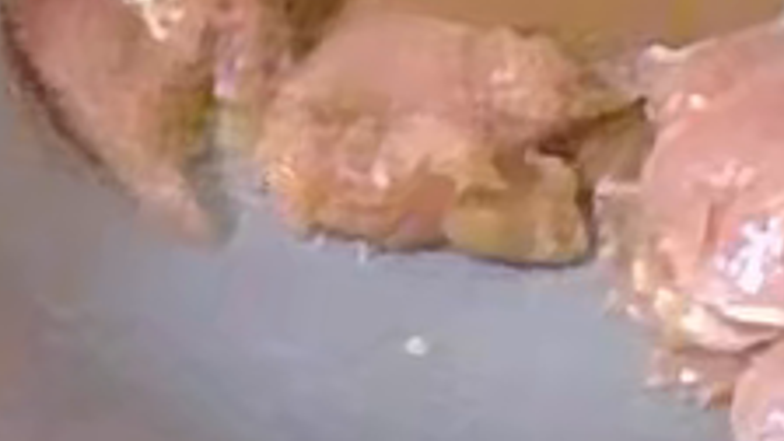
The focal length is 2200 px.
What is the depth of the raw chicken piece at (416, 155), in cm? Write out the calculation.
Opposite edges: (255, 124), (589, 177)
Real size ~ 8.8 cm
Size in pixels = sqrt((589 - 255)**2 + (177 - 124)**2) = 338 px
Distance from the camera = focal length * real size / size in pixels = 2200 * 8.8 / 338 = 57.3 cm
